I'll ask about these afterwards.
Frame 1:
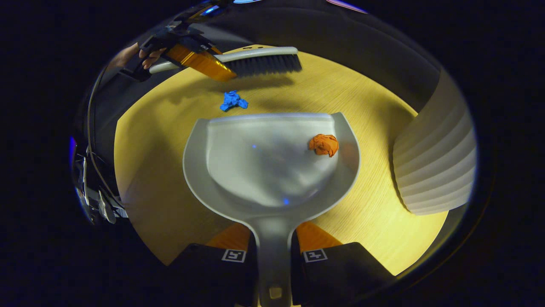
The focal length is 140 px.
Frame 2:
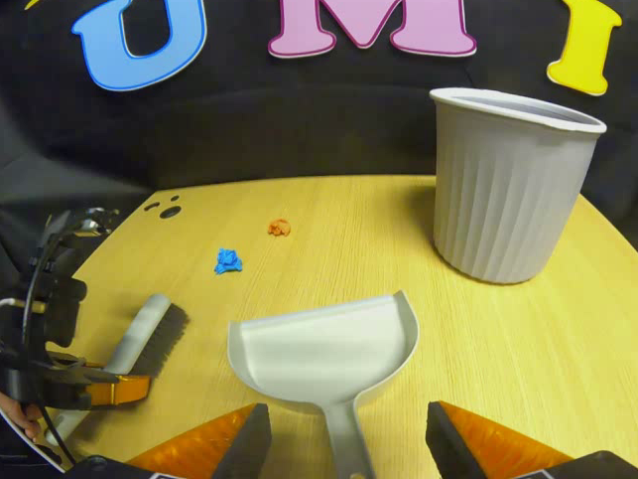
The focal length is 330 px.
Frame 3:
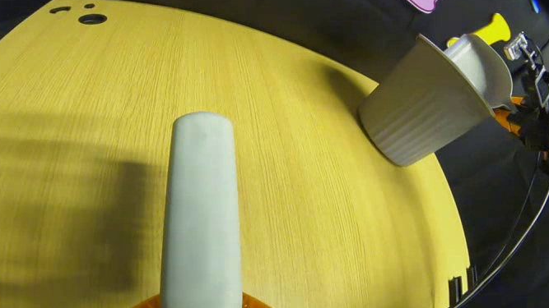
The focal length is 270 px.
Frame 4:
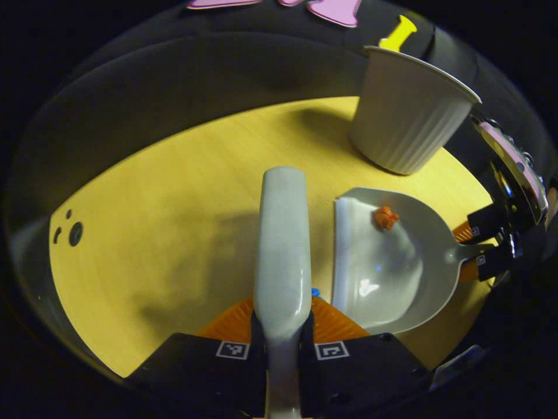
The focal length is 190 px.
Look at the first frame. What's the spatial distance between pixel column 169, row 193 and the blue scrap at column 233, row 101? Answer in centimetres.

Looks like 19.0 cm.

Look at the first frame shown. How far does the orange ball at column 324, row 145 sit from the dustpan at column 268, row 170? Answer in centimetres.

It comes to 7.3 cm.

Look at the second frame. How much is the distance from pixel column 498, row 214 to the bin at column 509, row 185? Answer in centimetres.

roughly 4.1 cm

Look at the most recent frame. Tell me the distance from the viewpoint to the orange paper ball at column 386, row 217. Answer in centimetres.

Roughly 22.3 cm from the viewpoint.

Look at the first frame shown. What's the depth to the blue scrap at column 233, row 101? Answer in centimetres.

20.2 cm or so.

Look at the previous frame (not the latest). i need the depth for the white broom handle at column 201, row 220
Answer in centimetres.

10.9 cm, roughly.

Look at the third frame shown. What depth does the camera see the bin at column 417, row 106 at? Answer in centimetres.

41.1 cm, roughly.

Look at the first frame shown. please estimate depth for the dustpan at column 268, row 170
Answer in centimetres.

I'd estimate 15.1 cm.

